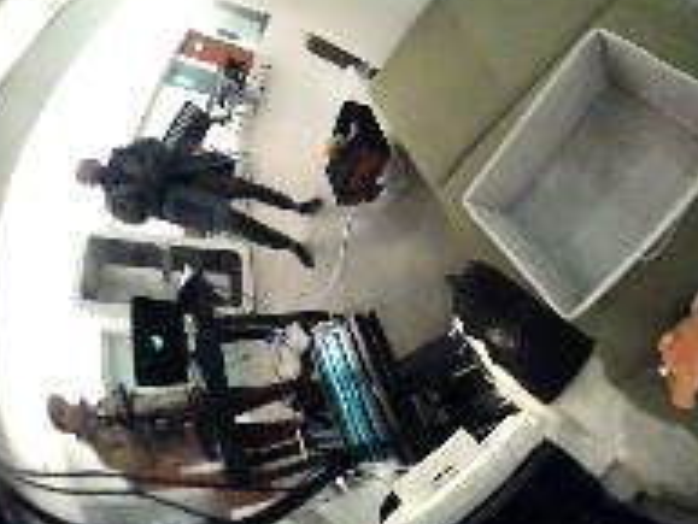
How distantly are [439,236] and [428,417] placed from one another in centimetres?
96.4

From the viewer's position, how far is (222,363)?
128.9cm

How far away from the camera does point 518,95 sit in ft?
1.45

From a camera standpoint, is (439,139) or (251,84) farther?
(251,84)

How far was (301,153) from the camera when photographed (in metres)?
2.74

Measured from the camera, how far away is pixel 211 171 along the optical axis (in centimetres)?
167.6

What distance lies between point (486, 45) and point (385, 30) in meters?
0.71

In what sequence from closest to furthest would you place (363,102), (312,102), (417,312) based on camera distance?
(417,312) → (363,102) → (312,102)

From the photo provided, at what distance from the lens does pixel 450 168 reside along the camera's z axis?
624 mm

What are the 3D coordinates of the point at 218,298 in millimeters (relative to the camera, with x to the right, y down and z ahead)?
(-674, 195, 1381)

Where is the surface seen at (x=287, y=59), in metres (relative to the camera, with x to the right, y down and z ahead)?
(-1.226, -3.387, 3.911)

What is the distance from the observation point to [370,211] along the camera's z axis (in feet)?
5.46

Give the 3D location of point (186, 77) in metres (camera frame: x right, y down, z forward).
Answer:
(-4.422, -4.401, 5.534)

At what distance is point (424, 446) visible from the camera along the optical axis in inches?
14.07

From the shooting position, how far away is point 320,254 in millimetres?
2191

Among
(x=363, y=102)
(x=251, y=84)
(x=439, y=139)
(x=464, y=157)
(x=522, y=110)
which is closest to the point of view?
(x=522, y=110)

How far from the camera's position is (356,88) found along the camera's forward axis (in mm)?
1982

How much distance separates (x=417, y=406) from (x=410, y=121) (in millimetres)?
756

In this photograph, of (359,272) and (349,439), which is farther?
(359,272)

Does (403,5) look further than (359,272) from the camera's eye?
No

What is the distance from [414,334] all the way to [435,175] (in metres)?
0.92

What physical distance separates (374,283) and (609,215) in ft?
4.45

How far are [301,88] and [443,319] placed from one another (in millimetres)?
3280
